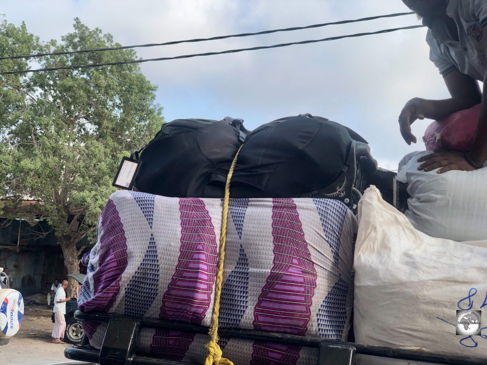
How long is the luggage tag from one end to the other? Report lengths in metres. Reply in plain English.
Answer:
I make the luggage tag about 0.11 m.
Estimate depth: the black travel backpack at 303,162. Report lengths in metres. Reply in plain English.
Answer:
I'd say 1.57 m.
